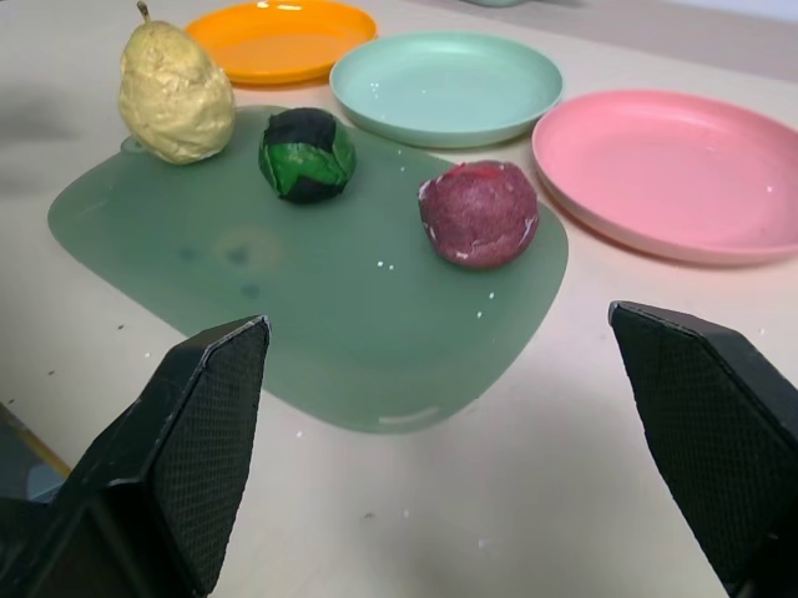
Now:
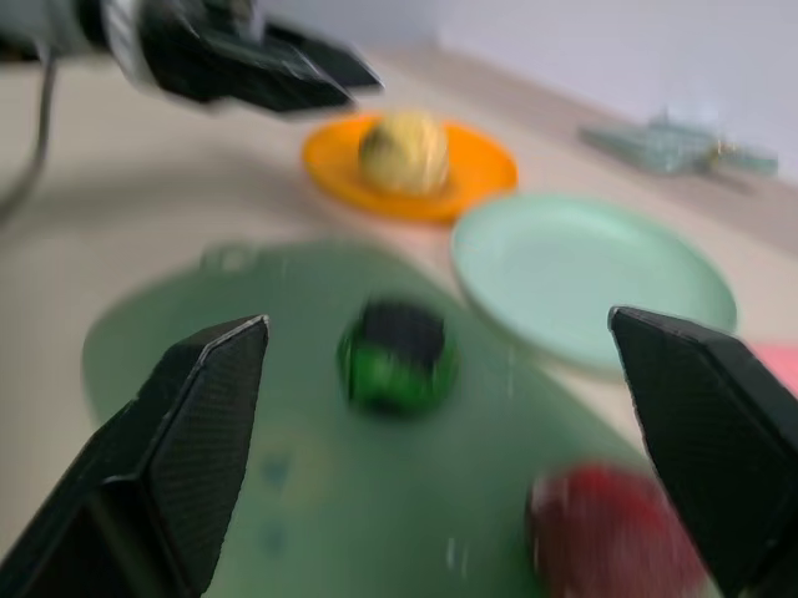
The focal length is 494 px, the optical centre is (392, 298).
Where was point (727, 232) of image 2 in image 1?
[560, 36]
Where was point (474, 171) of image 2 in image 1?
[340, 33]
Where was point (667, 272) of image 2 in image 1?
[512, 68]
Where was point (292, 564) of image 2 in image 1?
[268, 295]
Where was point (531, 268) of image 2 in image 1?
[404, 91]
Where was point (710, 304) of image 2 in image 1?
[547, 85]
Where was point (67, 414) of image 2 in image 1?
[54, 265]
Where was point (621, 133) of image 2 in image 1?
out of view
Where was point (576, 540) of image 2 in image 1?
[452, 203]
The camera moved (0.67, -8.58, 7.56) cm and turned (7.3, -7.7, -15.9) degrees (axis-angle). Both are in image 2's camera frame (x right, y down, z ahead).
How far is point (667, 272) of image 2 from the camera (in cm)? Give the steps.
Same point in image 1: (512, 68)
Lens distortion: small
Corrected for the turn = (512, 68) rotated by (-7.3, 7.7, 15.9) degrees = (628, 181)
Disparity in y = 181 - 272 = -91 px
Pixels from centre = 181 - 298 = -117 px
Depth = (focal length · move down - pixels from centre · move ahead) / disparity = (494 · (-8.58) - (-117) · 7.56) / (-91) = (-4238.52 - (-884.52)) / (-91) = -3354 / (-91) = 36.9 cm
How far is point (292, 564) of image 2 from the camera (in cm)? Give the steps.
Same point in image 1: (268, 295)
Lens distortion: small
Corrected for the turn = (268, 295) rotated by (-7.3, 7.7, 15.9) degrees = (332, 333)
Disparity in y = 333 - 564 = -231 px
Pixels from centre = 333 - 298 = 35 px
Depth = (focal length · move down - pixels from centre · move ahead) / disparity = (494 · (-8.58) - 35 · 7.56) / (-231) = (-4238.52 - 264.6) / (-231) = -4503.12 / (-231) = 19.5 cm
